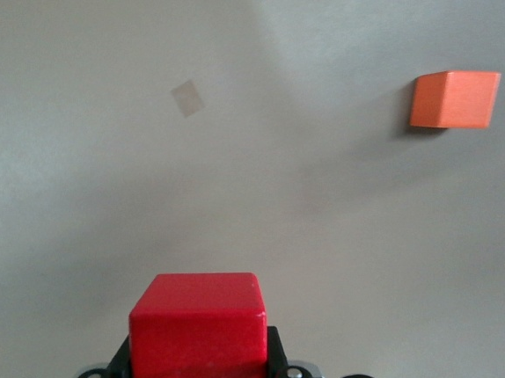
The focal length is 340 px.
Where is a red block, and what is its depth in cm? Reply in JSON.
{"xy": [199, 324], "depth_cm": 12.2}
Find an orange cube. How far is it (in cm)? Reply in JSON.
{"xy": [453, 98], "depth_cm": 30.6}
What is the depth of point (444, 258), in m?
0.405
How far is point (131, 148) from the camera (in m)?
0.346
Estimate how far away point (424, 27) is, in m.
0.329
